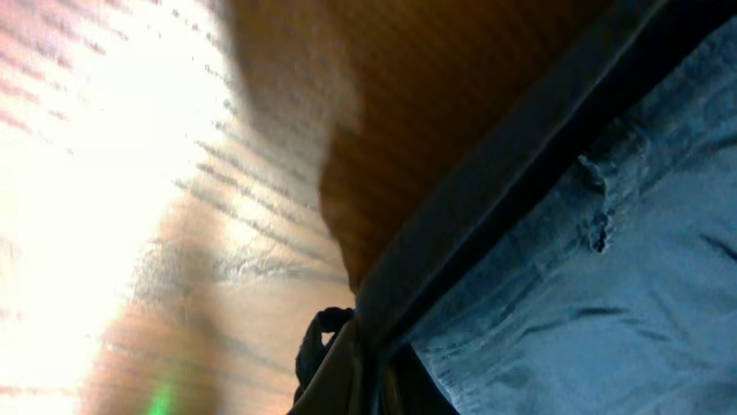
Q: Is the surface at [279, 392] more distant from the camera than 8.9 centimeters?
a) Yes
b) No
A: a
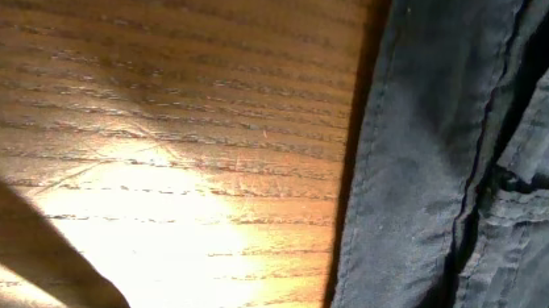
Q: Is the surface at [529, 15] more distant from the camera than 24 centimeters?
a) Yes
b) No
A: b
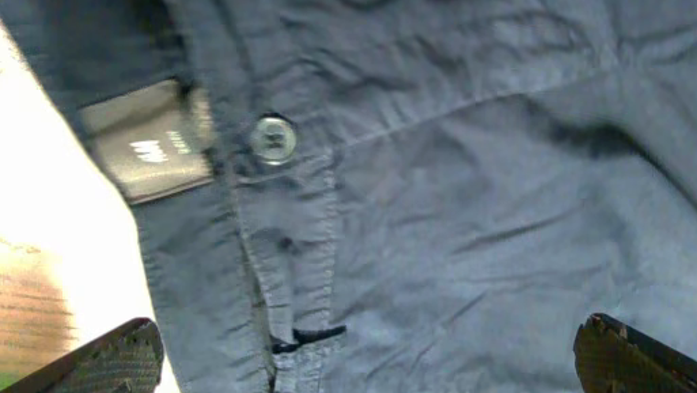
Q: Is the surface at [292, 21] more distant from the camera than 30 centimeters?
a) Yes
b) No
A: b
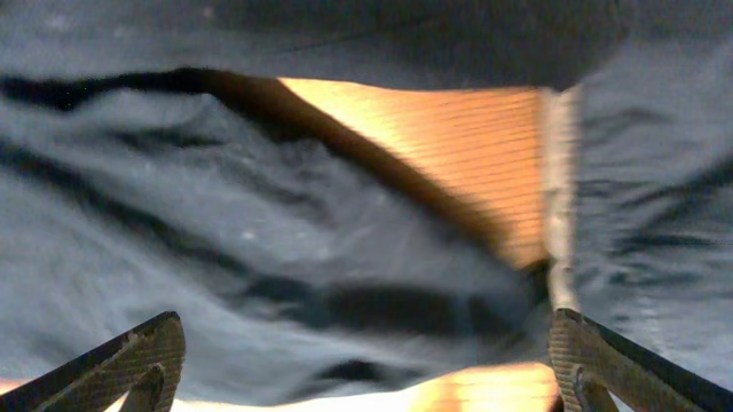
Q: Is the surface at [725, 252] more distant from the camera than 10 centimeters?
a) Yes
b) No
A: a
